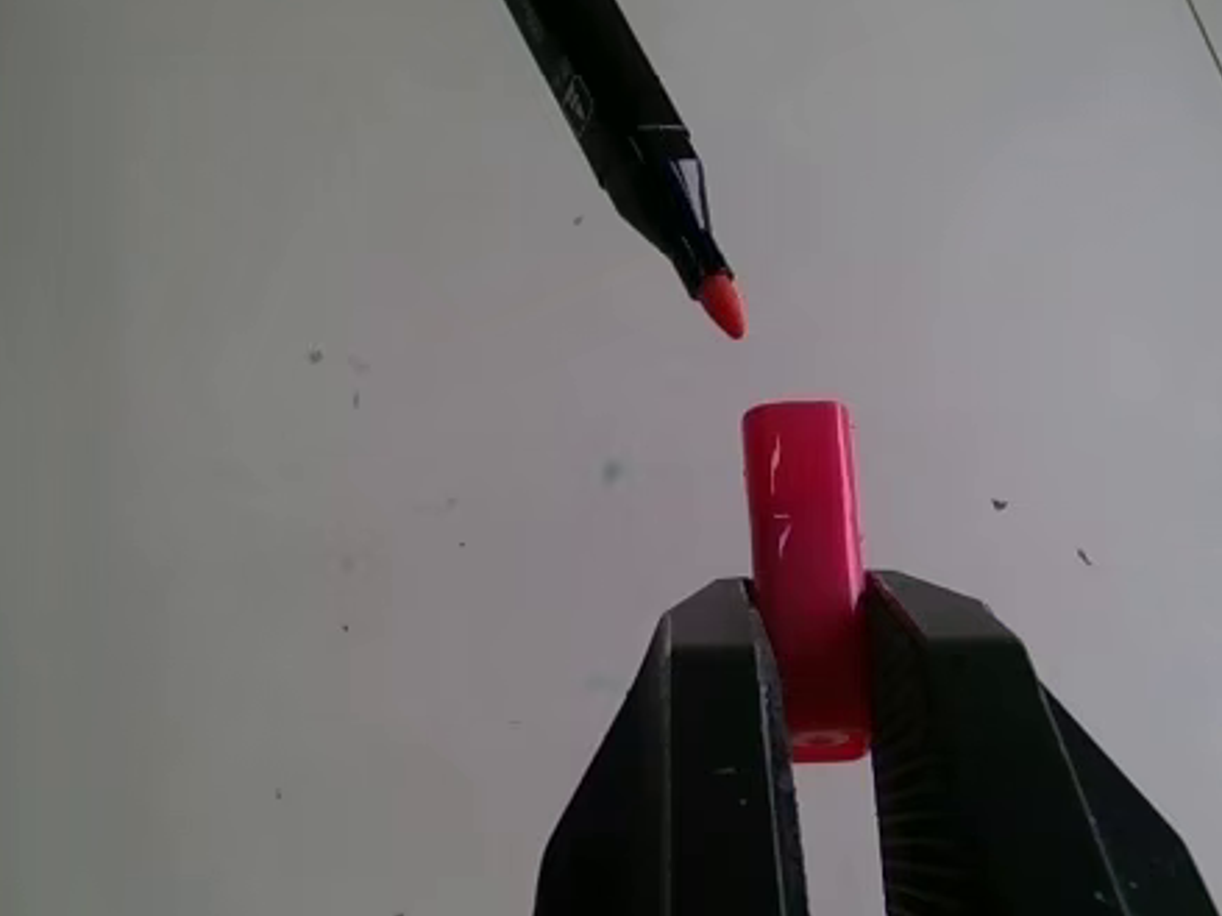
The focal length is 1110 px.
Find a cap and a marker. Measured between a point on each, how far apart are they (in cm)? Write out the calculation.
Cap: pixel (803, 530), depth ≈ 10.1 cm
Marker: pixel (608, 107), depth ≈ 11.8 cm
Offset across the image ≈ 5.0 cm
Depth offset = 11.8 − 10.1 = 1.7 cm
Distance = √(offset across the image² + depth offset²) = √(5.0² + 1.7²) = 5.3 cm
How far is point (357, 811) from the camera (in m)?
0.158
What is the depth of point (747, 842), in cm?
6.4
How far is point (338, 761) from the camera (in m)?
0.161
